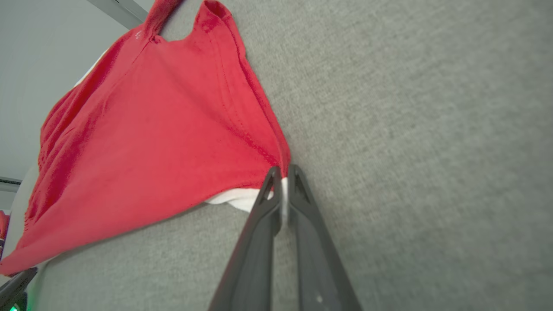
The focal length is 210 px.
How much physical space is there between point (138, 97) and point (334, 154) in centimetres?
17.1

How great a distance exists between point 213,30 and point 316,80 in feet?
0.303

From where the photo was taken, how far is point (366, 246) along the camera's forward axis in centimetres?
7.8

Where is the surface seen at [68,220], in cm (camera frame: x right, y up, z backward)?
(-16.9, -5.4, -16.8)

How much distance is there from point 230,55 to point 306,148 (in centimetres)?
8.2

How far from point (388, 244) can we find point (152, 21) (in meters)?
0.257

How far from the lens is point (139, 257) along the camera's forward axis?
0.427 ft

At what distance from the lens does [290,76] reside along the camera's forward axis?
112 millimetres

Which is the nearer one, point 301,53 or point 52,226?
point 301,53

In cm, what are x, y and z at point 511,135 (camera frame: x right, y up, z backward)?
(7.7, 0.6, -6.6)

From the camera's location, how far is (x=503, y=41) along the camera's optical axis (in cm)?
7.3

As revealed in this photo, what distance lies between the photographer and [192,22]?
175 millimetres

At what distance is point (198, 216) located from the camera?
0.116m

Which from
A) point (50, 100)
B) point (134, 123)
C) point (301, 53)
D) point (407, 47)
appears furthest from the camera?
point (50, 100)

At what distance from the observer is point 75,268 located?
163mm

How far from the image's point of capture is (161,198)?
0.129m

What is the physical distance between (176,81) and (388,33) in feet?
0.450

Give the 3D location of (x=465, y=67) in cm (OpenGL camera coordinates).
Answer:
(7.1, 3.3, -7.7)

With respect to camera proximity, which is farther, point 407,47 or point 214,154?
point 214,154

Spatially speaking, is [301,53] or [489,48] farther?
[301,53]

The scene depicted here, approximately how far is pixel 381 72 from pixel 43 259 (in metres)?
0.293

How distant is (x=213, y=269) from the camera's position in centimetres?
10.4

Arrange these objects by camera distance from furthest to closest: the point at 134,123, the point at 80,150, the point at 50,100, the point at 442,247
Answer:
the point at 50,100, the point at 80,150, the point at 134,123, the point at 442,247
